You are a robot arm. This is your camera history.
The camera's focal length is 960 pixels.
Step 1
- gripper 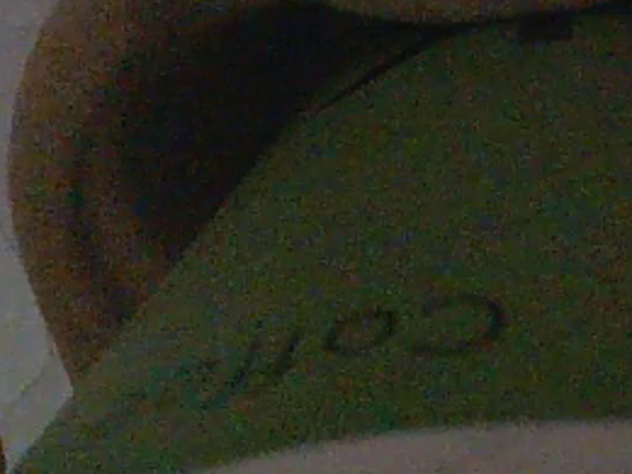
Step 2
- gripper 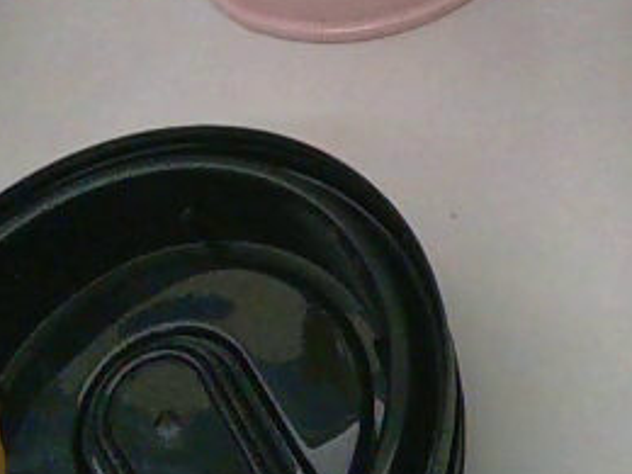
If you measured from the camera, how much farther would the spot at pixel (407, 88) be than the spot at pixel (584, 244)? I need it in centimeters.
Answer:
Approx. 3.1 cm
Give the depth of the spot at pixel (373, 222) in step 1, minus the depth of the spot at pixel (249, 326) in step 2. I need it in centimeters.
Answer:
-10.0 cm
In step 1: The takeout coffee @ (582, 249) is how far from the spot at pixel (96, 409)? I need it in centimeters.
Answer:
Approx. 3.1 cm
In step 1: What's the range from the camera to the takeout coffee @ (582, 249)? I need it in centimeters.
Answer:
Approx. 5.7 cm
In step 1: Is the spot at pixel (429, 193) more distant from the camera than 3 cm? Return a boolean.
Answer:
True
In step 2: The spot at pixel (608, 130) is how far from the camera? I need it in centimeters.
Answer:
Approx. 19.5 cm
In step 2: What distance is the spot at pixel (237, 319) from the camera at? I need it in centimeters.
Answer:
Approx. 16.6 cm
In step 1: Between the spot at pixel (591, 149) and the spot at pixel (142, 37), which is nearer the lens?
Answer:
The spot at pixel (591, 149)
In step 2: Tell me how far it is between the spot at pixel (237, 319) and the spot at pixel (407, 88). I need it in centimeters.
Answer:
Approx. 7.4 cm
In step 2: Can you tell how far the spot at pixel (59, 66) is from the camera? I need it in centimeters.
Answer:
Approx. 24.2 cm
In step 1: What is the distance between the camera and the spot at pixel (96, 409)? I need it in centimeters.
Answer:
Approx. 6.2 cm
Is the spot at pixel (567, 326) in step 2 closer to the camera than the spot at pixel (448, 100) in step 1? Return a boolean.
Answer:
False
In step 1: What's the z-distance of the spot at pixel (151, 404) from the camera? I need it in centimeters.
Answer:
Approx. 5.9 cm
